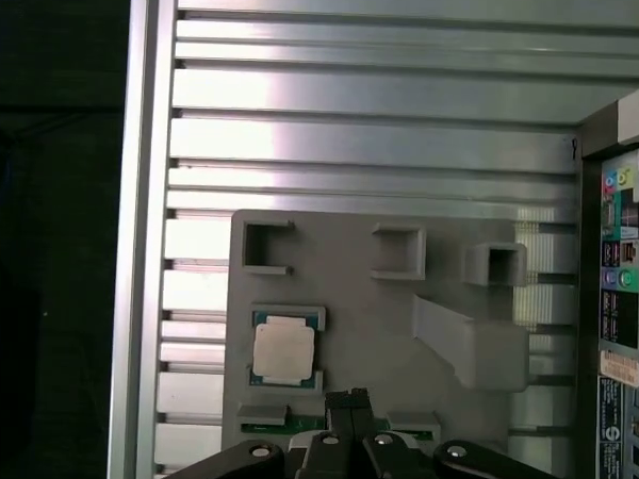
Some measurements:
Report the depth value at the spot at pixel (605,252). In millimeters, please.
about 305 mm
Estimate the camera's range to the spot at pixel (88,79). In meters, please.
about 1.191 m
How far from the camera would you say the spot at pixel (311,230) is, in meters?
about 0.325 m
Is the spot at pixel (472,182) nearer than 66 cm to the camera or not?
yes
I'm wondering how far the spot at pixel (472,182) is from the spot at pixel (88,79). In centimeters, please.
about 122.4 cm
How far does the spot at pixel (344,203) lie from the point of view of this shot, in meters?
about 0.333 m
